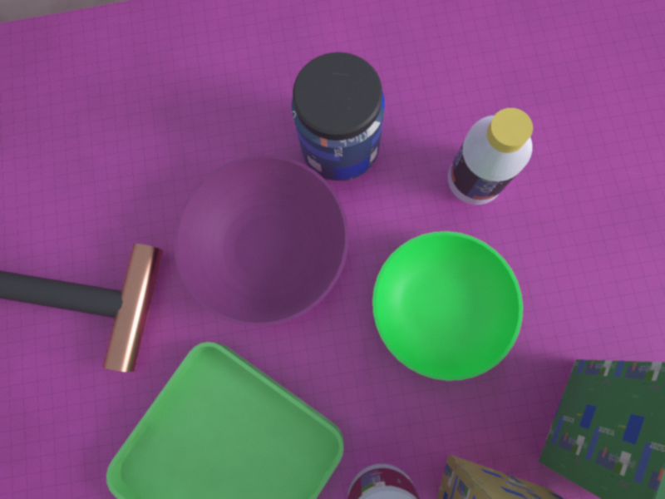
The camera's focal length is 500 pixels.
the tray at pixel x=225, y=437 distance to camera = 429 mm.
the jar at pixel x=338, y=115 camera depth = 376 mm.
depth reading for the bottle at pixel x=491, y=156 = 380 mm.
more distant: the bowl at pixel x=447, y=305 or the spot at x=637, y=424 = The bowl at pixel x=447, y=305.
